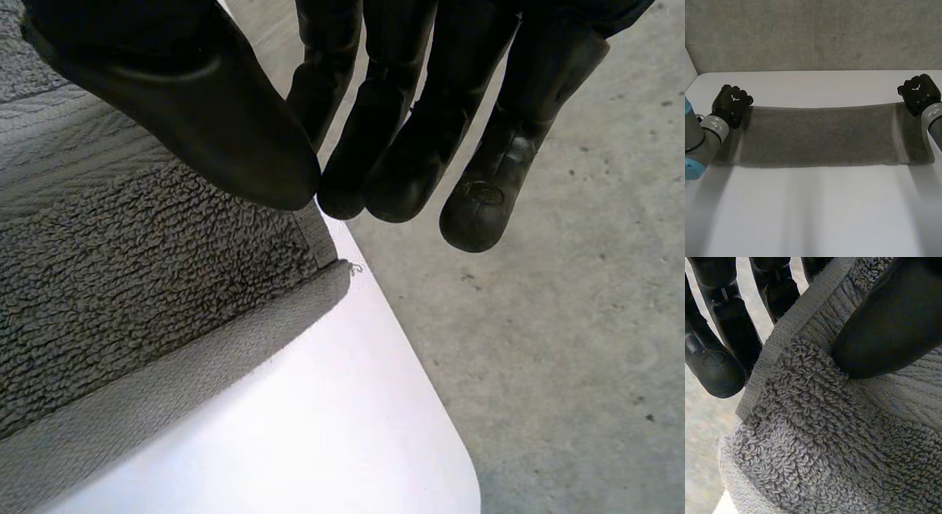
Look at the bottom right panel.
Input: Does the spot at [746, 281] lie beyond 800 millimeters of the camera?
Output: No
Input: How far from the camera would you say the spot at [729, 405] is? Use millimetres. Tell me briefly.
Output: Looks like 529 millimeters.
Input: Estimate depth: the spot at [706, 512]. Use millimetres. Tell me briefly.
Output: It's 514 millimeters away.
Input: In this picture, how far from the camera is the spot at [744, 270]? Use millimetres. Tell me briefly.
Output: Estimated at 537 millimeters.
